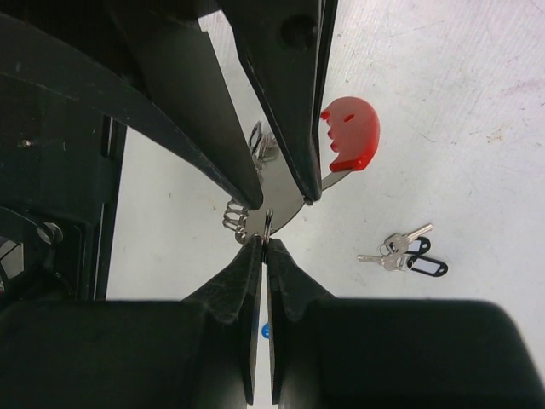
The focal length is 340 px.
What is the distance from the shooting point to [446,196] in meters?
0.35

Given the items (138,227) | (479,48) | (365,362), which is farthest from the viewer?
(138,227)

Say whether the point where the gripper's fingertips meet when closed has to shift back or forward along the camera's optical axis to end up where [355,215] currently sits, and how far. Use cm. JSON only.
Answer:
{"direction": "forward", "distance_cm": 21.5}

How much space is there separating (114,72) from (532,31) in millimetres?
352

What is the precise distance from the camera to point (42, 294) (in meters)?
0.38

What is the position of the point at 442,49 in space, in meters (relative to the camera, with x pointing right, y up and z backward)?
(0.152, 0.136, -0.294)

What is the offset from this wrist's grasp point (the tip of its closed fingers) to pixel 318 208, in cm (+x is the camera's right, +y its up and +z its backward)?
(5.5, 1.3, -21.5)

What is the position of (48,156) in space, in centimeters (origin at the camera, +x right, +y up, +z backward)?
(-24.2, 5.1, -36.2)

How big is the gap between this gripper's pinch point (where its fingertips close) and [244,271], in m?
0.05

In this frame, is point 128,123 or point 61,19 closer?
point 61,19

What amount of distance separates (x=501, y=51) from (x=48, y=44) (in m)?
0.35

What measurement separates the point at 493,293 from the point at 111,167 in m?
0.47

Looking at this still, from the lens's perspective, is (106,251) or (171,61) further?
(106,251)

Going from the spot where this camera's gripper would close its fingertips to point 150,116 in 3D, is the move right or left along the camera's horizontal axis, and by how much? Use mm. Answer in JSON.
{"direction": "left", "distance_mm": 30}

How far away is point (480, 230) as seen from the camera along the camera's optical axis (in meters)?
0.36

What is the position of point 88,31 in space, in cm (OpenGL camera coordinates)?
(-3.7, 3.5, -6.7)

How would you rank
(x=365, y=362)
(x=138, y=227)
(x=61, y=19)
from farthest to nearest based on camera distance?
(x=138, y=227) > (x=61, y=19) > (x=365, y=362)

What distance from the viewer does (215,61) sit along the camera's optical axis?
12.9cm

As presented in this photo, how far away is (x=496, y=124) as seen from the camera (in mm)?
316

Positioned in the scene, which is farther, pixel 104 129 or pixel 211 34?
pixel 104 129

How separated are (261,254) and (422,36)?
0.27 meters

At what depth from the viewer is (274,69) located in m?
0.08

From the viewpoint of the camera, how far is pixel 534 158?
32.7 cm

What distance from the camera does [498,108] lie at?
31.1cm

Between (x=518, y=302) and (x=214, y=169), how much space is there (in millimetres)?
442

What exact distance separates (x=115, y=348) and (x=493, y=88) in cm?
36.9

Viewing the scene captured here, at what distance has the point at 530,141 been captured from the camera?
12.62 inches
